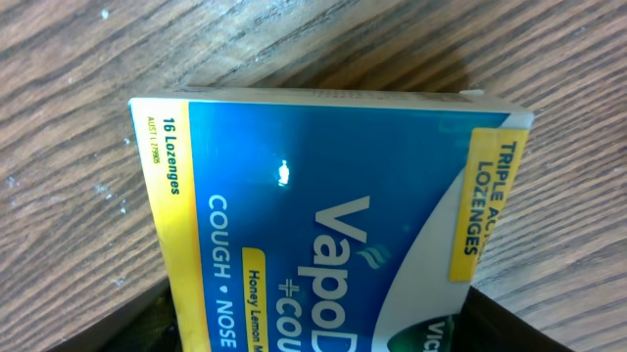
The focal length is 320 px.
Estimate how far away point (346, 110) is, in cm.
5.5
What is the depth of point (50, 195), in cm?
10.4
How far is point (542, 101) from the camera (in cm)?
8.7
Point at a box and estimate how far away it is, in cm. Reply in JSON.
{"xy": [323, 196], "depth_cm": 6.1}
